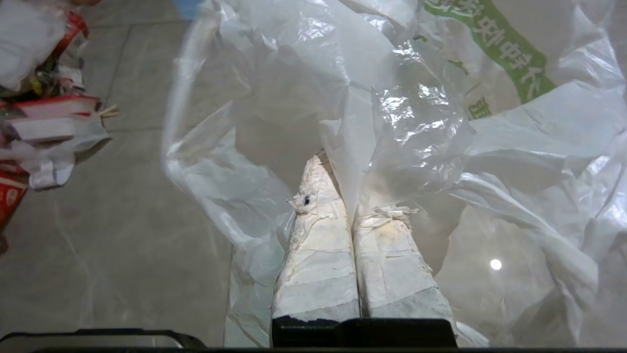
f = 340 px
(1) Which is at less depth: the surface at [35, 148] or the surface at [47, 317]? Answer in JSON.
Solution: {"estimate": "surface at [47, 317]"}
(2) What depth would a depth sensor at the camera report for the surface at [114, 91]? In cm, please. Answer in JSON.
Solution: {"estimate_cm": 97.5}
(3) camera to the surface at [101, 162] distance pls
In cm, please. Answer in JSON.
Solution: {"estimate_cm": 87.0}
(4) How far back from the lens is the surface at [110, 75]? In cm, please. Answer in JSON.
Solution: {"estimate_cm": 100.3}
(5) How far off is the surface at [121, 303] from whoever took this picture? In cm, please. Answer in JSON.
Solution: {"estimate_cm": 71.3}
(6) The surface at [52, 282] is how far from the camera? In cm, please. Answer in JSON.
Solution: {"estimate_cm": 74.4}
